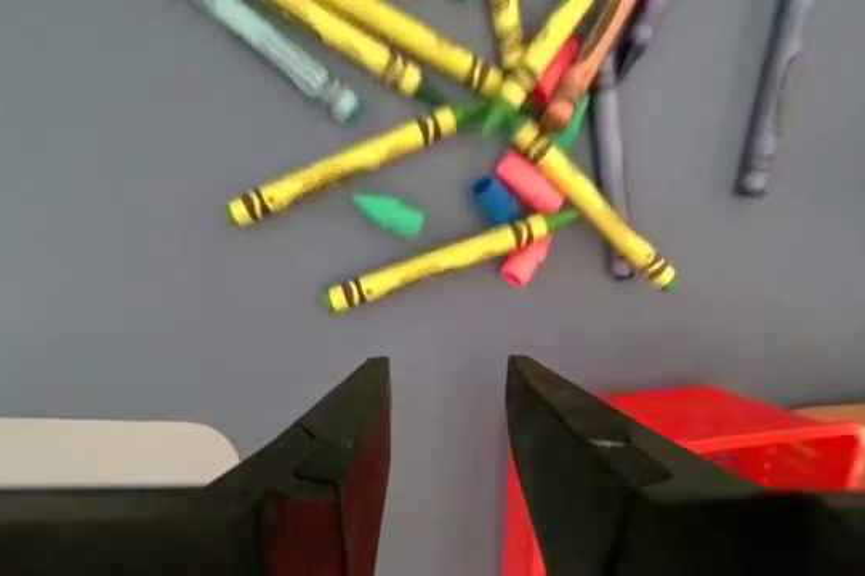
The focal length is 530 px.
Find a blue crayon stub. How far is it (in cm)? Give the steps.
Location: (498, 208)
Edge pixels: (484, 178), (505, 221)
Size in the image = sqrt((505 - 484)^2 + (221 - 178)^2) = 48 px
Physical size: about 1.6 cm
Depth = focal length * physical size / size in the image = 530 * 1.6 / 48 = 17.7 cm
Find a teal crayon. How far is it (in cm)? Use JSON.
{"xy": [303, 71], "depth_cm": 15.7}
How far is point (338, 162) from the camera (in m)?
0.17
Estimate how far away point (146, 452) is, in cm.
19.2
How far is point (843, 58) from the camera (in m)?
0.19
